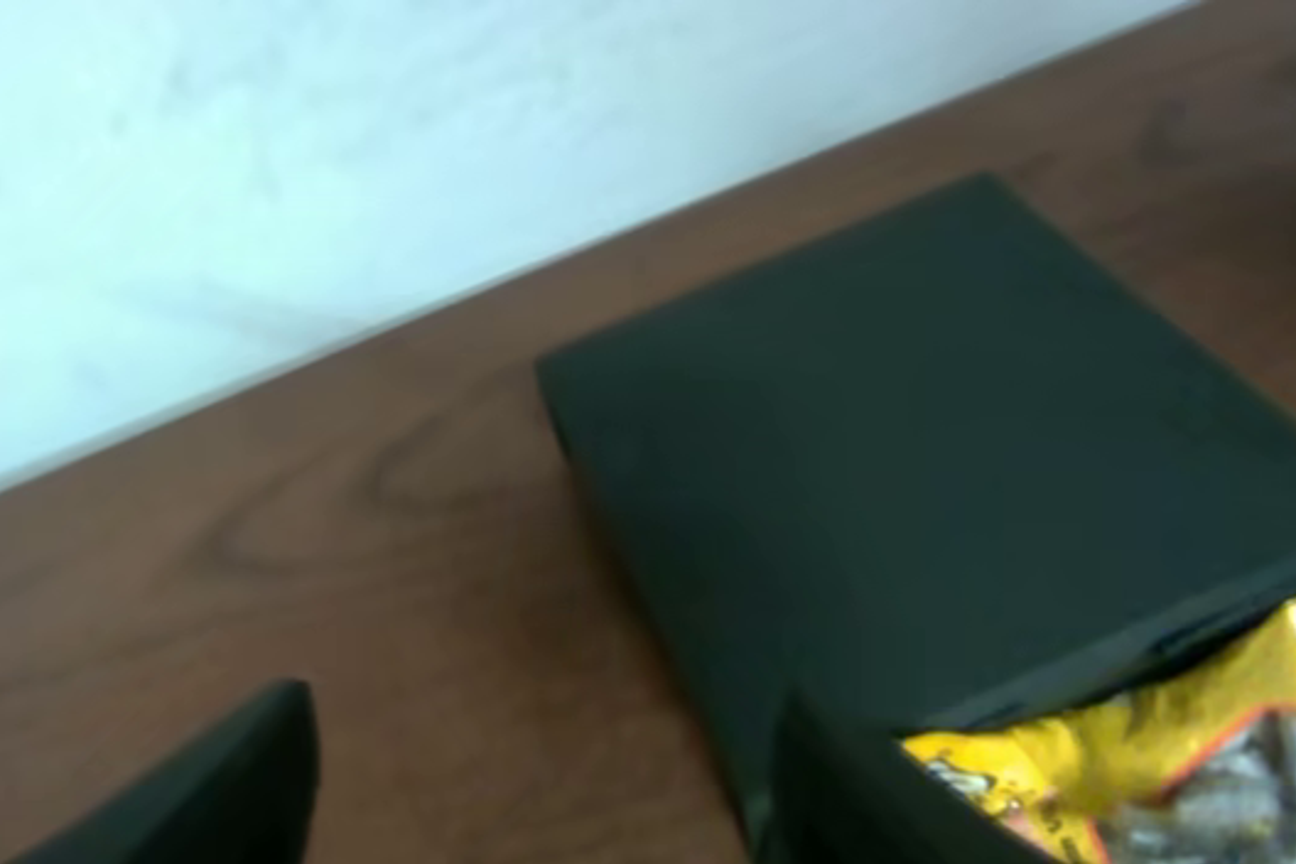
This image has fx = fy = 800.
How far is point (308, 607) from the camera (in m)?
0.366
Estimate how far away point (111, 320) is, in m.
0.434
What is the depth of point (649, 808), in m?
0.293
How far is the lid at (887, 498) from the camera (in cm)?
26.1
